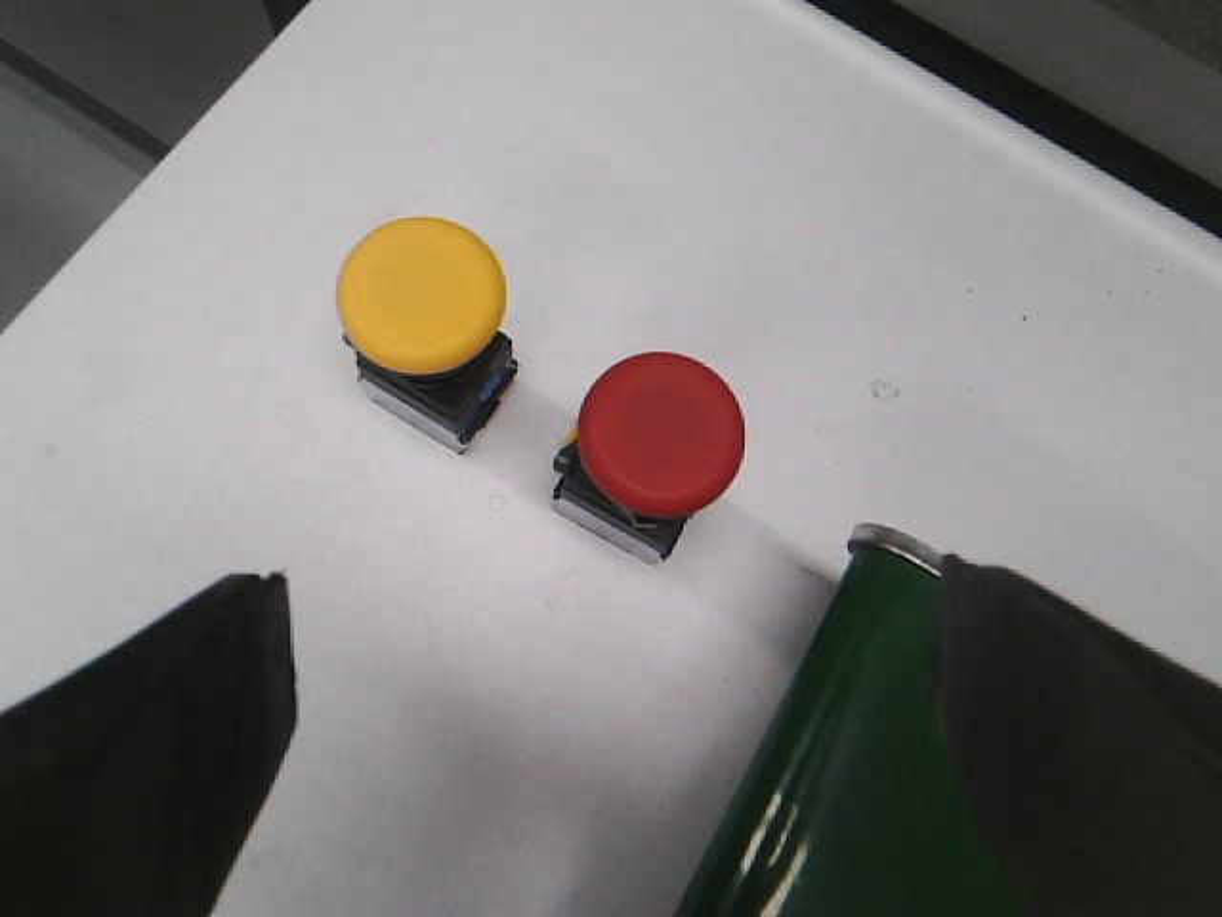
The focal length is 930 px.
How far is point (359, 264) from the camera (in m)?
0.216
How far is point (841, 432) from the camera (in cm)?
29.5
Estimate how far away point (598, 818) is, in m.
0.254
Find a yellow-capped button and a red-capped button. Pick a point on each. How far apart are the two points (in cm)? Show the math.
Yellow-capped button: pixel (422, 281), depth: about 21.7 cm
Red-capped button: pixel (659, 421), depth: about 21.3 cm
Gap in the image plane: about 6.3 cm
Depth gap = 21.7 - 21.3 = 0.4 cm
Total distance = sqrt(gap in the image plane^2 + depth gap^2) = sqrt(6.3^2 + 0.4^2) = 6.3 cm
